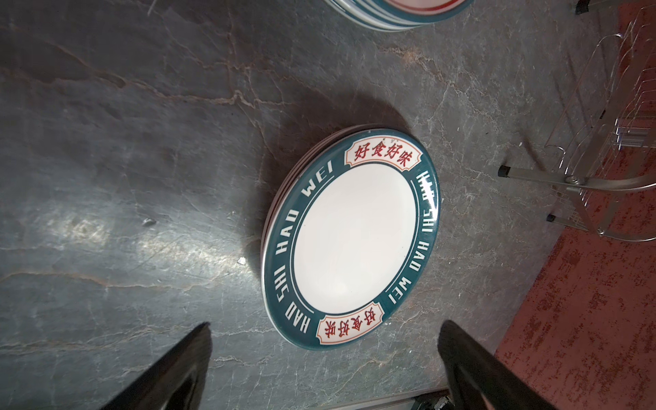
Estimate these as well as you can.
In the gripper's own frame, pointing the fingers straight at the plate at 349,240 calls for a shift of 0.023m to the right and 0.039m down.
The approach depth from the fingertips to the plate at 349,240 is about 0.117m.
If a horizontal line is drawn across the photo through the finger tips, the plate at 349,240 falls above it.
